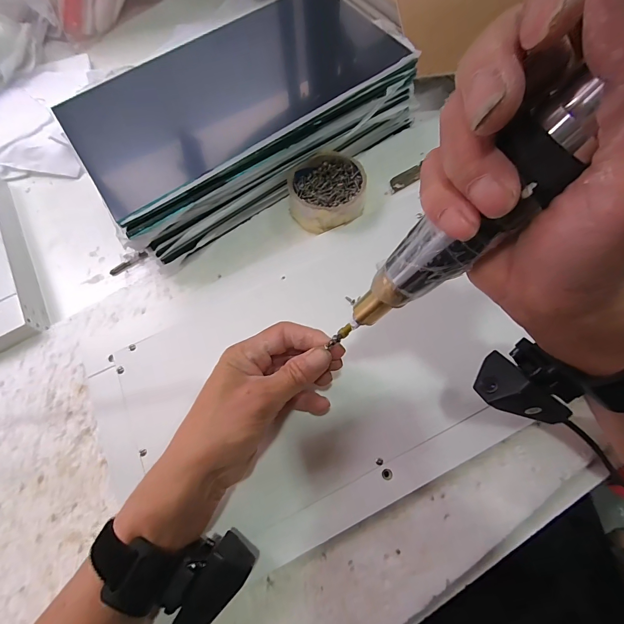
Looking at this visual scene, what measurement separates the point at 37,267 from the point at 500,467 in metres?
0.543

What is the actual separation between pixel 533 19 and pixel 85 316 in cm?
41.5

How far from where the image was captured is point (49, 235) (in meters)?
0.434

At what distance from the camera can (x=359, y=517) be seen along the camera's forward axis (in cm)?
27.4

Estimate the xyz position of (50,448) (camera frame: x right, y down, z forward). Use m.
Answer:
(-0.242, 0.126, 0.315)

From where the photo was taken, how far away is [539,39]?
98 millimetres

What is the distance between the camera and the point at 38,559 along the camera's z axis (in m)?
0.285

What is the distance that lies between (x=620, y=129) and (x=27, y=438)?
454mm

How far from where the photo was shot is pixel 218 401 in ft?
0.762

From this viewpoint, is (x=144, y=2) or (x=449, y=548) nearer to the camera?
(x=449, y=548)

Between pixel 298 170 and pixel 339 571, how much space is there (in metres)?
0.382

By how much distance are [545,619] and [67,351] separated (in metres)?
0.535

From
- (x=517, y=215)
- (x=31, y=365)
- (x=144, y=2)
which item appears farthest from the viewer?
(x=144, y=2)

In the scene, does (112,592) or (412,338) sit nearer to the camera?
(112,592)

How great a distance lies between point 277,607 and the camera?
0.264m

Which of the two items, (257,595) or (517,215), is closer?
(517,215)

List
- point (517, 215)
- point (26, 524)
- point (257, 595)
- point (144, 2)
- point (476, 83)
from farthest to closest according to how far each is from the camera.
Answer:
point (144, 2) → point (26, 524) → point (257, 595) → point (517, 215) → point (476, 83)

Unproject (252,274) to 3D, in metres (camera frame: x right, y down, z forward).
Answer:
(-0.064, -0.041, 0.366)

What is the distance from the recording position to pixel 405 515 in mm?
281

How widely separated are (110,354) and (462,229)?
33.5 cm

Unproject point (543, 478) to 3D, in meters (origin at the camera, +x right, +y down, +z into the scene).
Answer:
(0.199, 0.144, 0.293)

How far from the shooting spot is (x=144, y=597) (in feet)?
0.676

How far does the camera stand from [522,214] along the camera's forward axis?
0.436 feet
